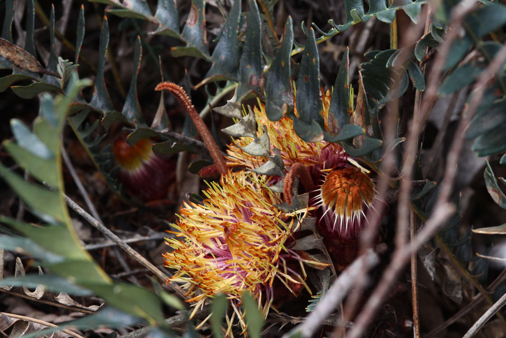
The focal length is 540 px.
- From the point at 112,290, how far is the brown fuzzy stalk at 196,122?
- 0.098 m
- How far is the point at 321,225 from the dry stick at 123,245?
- 0.079 m
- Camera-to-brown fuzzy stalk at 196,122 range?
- 0.216 m
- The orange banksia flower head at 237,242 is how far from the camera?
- 0.201 m
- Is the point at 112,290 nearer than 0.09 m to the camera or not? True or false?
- false
